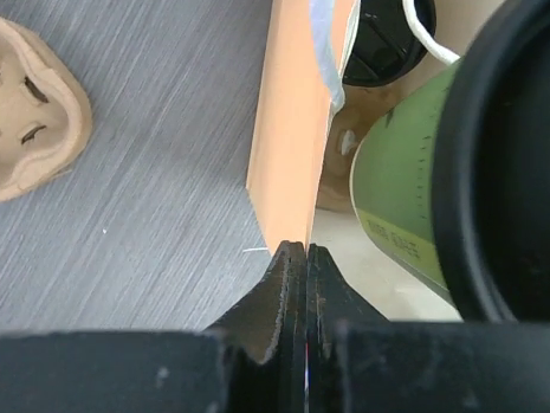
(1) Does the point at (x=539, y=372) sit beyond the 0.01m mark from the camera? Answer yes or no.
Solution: yes
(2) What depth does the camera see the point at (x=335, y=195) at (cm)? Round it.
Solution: 36cm
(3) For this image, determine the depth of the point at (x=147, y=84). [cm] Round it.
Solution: 37cm
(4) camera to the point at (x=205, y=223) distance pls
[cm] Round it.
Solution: 40cm
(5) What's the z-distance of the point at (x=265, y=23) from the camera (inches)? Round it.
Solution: 15in
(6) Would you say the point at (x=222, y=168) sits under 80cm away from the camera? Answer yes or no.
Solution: yes
